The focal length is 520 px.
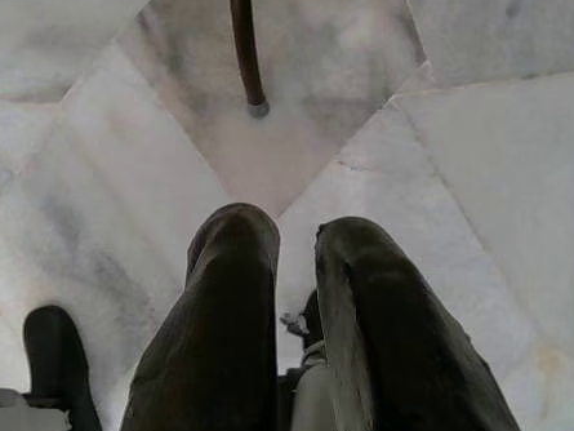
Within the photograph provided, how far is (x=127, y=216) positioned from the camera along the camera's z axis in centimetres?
64.3

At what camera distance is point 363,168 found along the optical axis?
25.03 inches

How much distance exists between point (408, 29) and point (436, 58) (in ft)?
0.16

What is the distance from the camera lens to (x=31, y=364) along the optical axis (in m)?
0.63

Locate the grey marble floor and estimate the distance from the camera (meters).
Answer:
(515, 136), 0.630 meters

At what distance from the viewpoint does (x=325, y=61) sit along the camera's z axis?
630 mm

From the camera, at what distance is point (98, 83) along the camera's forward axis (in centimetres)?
63.9

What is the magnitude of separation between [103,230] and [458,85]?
0.47 m

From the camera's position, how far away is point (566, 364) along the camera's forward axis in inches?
25.72

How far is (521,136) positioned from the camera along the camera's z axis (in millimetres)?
630

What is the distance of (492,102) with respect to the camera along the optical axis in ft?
2.06

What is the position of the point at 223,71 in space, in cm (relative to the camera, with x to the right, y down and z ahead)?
(-7.8, -17.6, 63.3)

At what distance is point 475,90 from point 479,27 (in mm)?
74

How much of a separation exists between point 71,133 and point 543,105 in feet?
1.88

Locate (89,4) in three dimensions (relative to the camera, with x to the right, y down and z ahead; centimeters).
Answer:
(-24.7, -26.4, 63.5)
